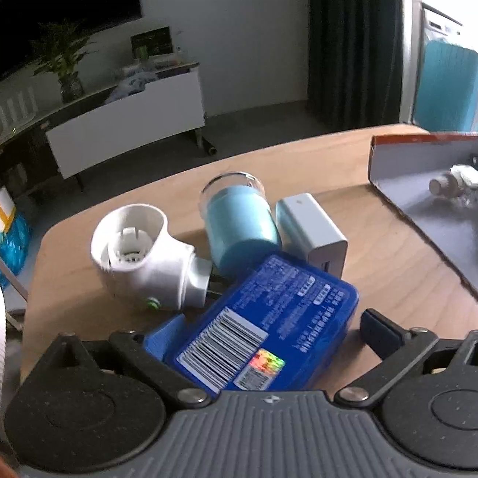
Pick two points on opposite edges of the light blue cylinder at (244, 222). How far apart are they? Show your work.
Real size ≈ 3.9 cm
Opposite edges: (207, 235), (271, 213)
Size in pixels = √((271 - 207)² + (235 - 213)²) = 68 px
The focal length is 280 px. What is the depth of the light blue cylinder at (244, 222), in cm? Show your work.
Distance = focal length × real size / size in pixels = 280 × 3.9 / 68 = 16.1 cm
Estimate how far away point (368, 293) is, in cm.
16.1
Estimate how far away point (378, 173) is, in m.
0.243
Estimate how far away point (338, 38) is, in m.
0.968
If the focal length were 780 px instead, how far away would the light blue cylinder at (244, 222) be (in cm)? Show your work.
Distance = focal length × real size / size in pixels = 780 × 3.9 / 68 = 44.7 cm
